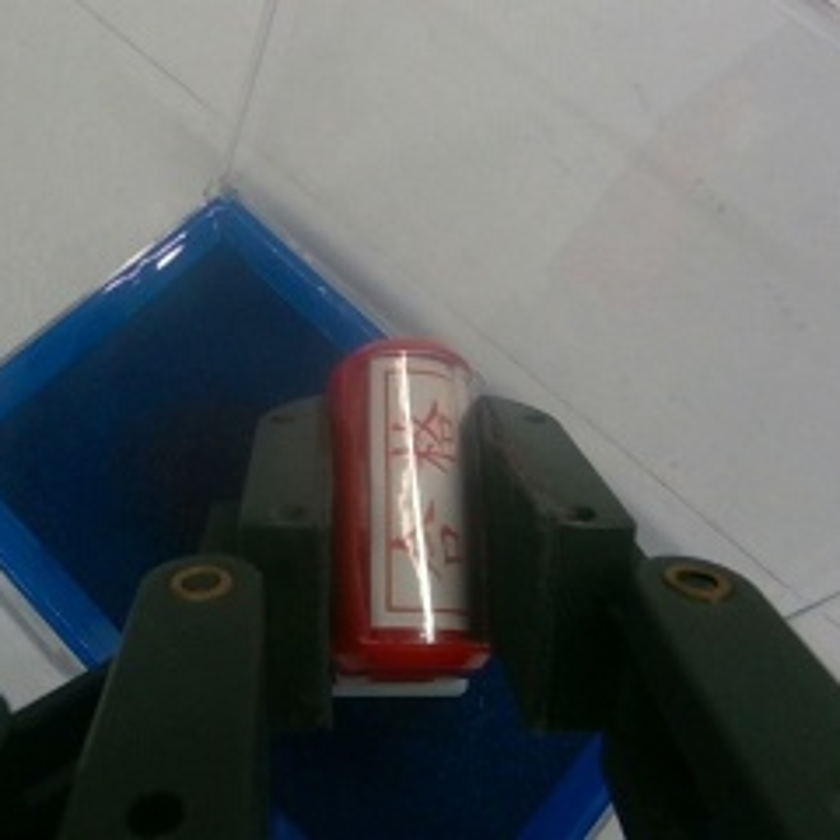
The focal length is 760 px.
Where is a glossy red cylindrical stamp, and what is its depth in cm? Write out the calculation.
Location: (404, 386)
Opposite edges: (406, 340), (411, 680)
Size in the image = √((411 - 406)² + (680 - 340)²) = 340 px
Physical size ≈ 4.3 cm
Distance = focal length × physical size / size in the image = 760 × 4.3 / 340 = 9.6 cm
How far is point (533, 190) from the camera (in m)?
0.189
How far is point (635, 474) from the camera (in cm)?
16.6
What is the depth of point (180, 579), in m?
0.071
